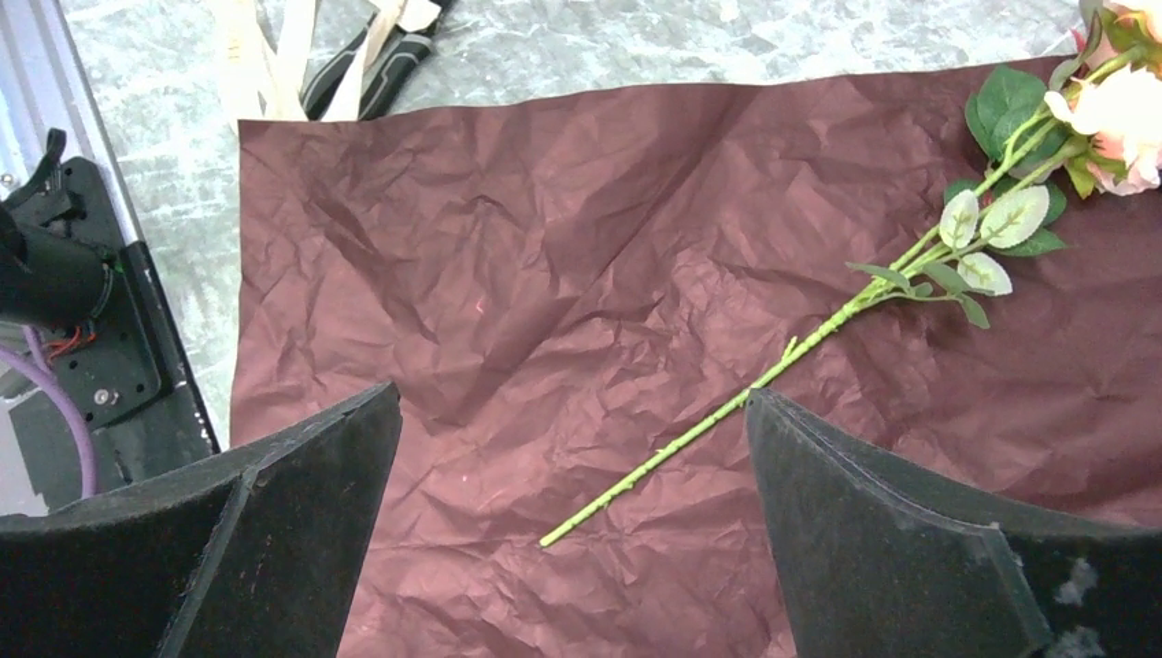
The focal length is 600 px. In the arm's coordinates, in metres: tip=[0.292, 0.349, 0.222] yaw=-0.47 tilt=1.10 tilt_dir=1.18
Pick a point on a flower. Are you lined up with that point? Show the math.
Flower: at (1111, 113)
Where the gripper would land if lowered straight down: (637, 434)
Offset right in the picture ≈ 0.242 m
Offset up in the picture ≈ 0.152 m
Picture right, in the arm's axes = (cos(yaw), sin(yaw)) = (cos(-0.47), sin(-0.47)) = (0.892, -0.453)
Picture up, in the arm's axes = (-sin(yaw), cos(yaw)) = (0.453, 0.892)
Move = offset right × picture right + offset up × picture up = 0.242 × (0.892, -0.453) + 0.152 × (0.453, 0.892) = (0.285, 0.026) m
Goal = tip + move = (0.292, 0.349) + (0.285, 0.026) = (0.577, 0.375) m
Distance to move = √(0.285² + 0.026²) = 0.286 m
Lined up (within 0.02 m)? 0.286 ≥ 0.02, so no
